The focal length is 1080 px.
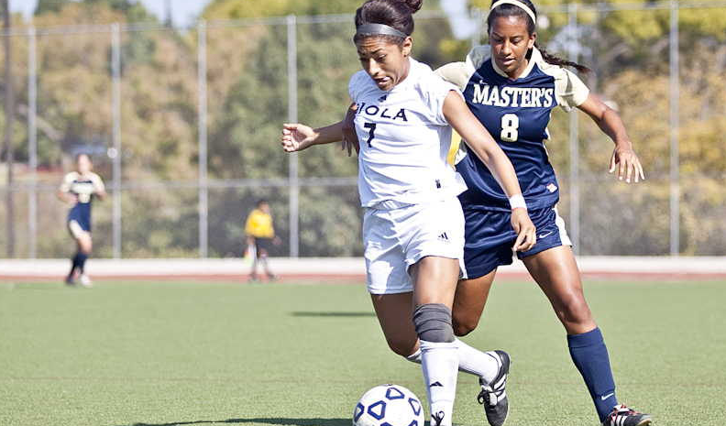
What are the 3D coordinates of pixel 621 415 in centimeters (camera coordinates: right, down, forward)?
(122, 96, 510)

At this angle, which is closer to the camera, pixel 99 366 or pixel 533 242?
pixel 533 242

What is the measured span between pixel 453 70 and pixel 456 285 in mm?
1076

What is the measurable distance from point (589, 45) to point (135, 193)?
11.0m

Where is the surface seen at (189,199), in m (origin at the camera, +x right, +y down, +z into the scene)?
(-3.77, -0.30, 23.45)

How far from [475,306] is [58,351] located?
4919 mm

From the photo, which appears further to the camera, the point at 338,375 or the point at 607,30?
the point at 607,30

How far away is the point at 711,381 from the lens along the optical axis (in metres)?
7.07

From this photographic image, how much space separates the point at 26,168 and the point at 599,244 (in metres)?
13.3

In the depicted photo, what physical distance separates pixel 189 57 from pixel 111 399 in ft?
77.0

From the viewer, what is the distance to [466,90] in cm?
535

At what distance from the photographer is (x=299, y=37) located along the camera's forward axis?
24.9 metres

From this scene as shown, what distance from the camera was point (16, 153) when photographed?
2568 centimetres

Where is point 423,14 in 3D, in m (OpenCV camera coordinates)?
(1.25, -4.14, 22.41)

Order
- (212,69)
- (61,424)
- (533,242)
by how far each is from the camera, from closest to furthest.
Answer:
1. (533,242)
2. (61,424)
3. (212,69)

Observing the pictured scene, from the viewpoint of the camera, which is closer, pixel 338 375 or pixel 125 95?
pixel 338 375

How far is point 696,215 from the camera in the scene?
21716 mm

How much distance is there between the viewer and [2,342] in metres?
9.86

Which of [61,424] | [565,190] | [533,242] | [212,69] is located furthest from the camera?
[212,69]

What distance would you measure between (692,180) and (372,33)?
18.4 metres

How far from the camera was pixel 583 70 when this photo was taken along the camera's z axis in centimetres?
575

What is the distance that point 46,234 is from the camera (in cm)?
2411

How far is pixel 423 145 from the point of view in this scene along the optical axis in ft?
16.1
